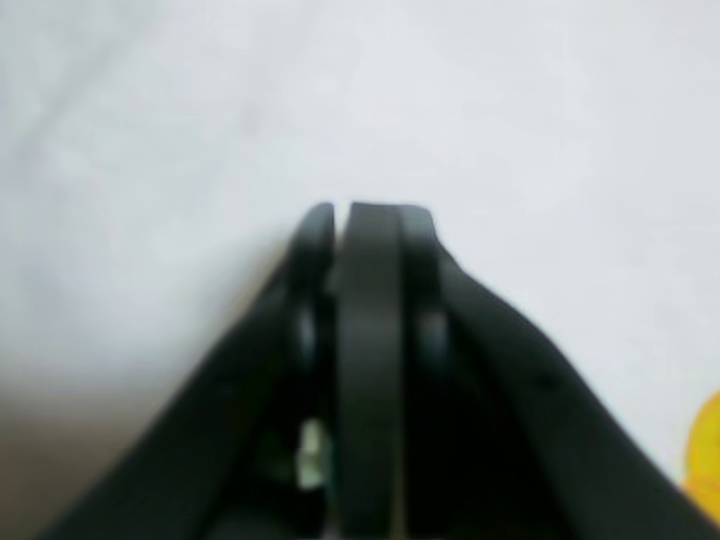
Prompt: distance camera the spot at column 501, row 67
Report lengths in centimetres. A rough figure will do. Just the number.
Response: 16

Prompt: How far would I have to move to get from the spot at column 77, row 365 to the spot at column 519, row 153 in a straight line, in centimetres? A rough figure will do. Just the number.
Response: 10

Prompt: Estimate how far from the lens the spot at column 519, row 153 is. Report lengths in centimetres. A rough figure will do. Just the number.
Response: 16

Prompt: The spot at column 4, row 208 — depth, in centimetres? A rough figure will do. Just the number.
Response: 16

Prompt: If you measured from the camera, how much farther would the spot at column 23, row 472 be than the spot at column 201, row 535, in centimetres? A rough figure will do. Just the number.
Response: 9

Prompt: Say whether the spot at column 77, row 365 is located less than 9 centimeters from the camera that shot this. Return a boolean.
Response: False

